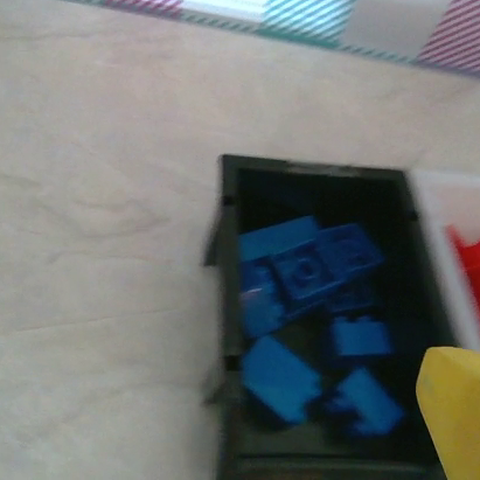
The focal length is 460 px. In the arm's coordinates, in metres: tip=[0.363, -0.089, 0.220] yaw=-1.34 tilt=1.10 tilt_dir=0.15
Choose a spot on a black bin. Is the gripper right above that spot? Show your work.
Black bin: at (314, 169)
Spot straight below the gripper: (128, 475)
Error right in the picture ≈ 0.095 m
Error up in the picture ≈ 0.152 m
Picture right, in the arm's axes = (cos(yaw), sin(yaw)) = (cos(-1.34), sin(-1.34)) = (0.229, -0.973)
Picture up, in the arm's axes = (-sin(yaw), cos(yaw)) = (0.973, 0.229)
Move = error right × picture right + error up × picture up = 0.095 × (0.229, -0.973) + 0.152 × (0.973, 0.229) = (0.170, -0.058) m
Goal = tip + move = (0.363, -0.089) + (0.170, -0.058) = (0.533, -0.147) m
Length of the move = √(0.170² + (-0.058)²) = 0.180 m
Lined up (within 0.02 m)? 0.180 ≥ 0.02, so no
